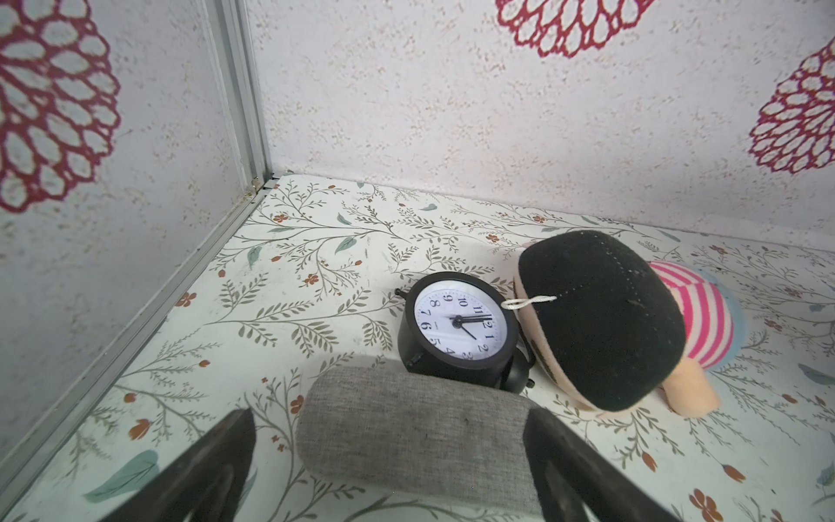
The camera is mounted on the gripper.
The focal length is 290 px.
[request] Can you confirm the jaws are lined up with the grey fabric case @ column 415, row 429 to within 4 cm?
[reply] nope
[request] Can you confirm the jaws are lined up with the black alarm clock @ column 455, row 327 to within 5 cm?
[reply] nope
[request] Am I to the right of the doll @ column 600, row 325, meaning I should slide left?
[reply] nope
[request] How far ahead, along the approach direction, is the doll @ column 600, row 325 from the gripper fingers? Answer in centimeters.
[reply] 8.2 cm
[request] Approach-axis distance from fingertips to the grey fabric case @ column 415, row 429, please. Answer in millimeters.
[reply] 44 mm
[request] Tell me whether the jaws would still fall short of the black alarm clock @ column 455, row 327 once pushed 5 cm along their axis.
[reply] yep
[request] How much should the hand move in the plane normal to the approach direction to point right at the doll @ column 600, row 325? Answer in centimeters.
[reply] 12.7 cm to the right; 2.9 cm down
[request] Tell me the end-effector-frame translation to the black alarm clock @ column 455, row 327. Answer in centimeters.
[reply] 4.3 cm to the right; 5.2 cm down; 10.9 cm forward
